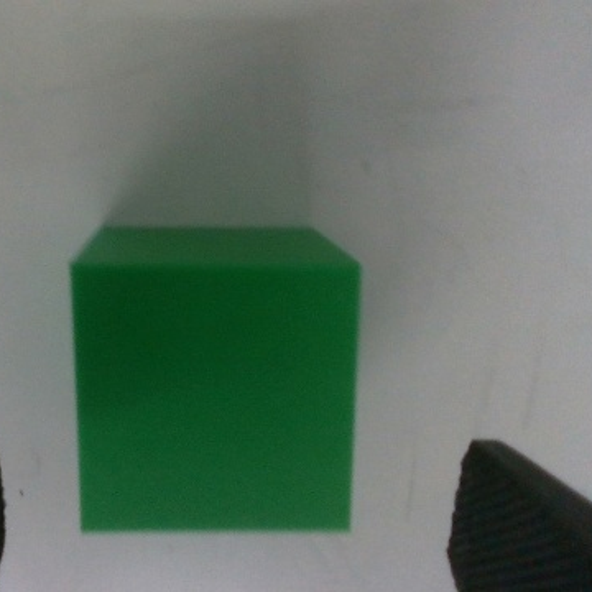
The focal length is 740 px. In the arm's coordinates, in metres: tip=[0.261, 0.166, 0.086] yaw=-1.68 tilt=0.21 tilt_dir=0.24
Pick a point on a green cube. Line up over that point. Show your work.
Green cube: at (214, 398)
Going straight down, the gripper lands at: (233, 439)
Error right in the image ≈ -0.004 m
Error up in the image ≈ 0.009 m
Image right, in the arm's axes = (cos(yaw), sin(yaw)) = (cos(-1.68), sin(-1.68)) = (-0.109, -0.994)
Image up, in the arm's axes = (-sin(yaw), cos(yaw)) = (0.994, -0.109)
Move = error right × image right + error up × image up = -0.004 × (-0.109, -0.994) + 0.009 × (0.994, -0.109) = (0.009, 0.003) m
New position = tip + move = (0.261, 0.166) + (0.009, 0.003) = (0.270, 0.169) m
Length of the move = √(0.009² + 0.003²) = 0.009 m
Lined up before the move (within 0.02 m)? 0.009 < 0.02, so yes
